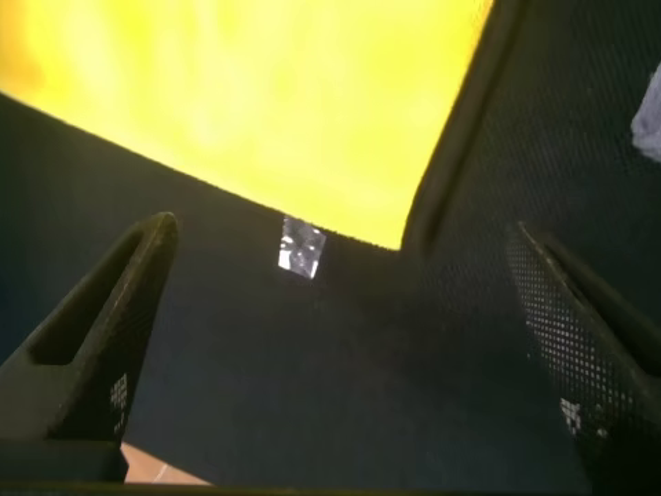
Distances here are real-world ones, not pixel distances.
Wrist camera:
measured distance the point at 13,81 to the point at 566,80: 0.25 metres.
depth reading for the point at 391,389: 0.22 metres.
the point at 566,80 depth estimate: 0.15 metres.
3D dist the point at 631,363 to the point at 121,164: 0.21 metres.
farther from viewpoint the point at 406,212 vs the point at 121,164: The point at 121,164.
the point at 632,161 depth value: 0.16 metres.
Euclidean the point at 406,212–the point at 632,161: 0.08 metres.
measured depth of the point at 13,81: 0.21 metres.
